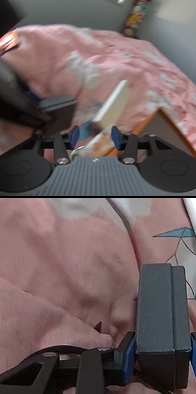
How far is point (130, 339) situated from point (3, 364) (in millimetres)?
68

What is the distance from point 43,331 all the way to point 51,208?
102 millimetres

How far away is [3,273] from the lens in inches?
6.14

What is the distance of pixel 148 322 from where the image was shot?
0.472ft

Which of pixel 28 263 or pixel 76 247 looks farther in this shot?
pixel 76 247

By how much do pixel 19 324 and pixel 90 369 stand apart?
0.053 metres

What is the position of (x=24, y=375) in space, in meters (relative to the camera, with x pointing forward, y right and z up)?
(0.091, -0.030, -0.030)

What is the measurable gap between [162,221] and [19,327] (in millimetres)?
173

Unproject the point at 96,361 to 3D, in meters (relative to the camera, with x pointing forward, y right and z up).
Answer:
(0.098, -0.001, -0.026)

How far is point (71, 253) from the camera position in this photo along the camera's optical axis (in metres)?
0.184

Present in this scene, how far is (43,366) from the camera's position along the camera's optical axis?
9.5 cm

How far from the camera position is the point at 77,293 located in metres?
0.180

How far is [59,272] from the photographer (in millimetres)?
175

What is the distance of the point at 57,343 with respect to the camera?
0.137 metres

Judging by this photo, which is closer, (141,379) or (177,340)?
(177,340)

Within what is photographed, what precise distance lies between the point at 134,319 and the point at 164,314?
6.7cm

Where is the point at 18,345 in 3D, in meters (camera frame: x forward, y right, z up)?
(0.117, -0.040, -0.024)

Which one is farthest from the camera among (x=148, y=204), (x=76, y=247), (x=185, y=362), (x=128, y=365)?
(x=148, y=204)

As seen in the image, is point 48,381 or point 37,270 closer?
point 48,381

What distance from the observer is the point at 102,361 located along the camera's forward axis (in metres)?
0.110

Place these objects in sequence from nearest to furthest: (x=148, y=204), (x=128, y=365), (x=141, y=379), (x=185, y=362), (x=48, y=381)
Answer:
(x=48, y=381), (x=128, y=365), (x=185, y=362), (x=141, y=379), (x=148, y=204)

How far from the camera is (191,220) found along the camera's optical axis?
0.239 meters
